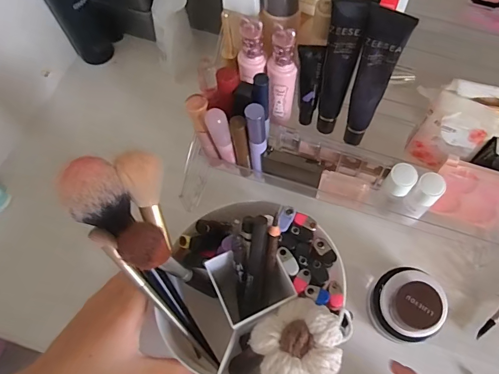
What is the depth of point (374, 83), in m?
0.31
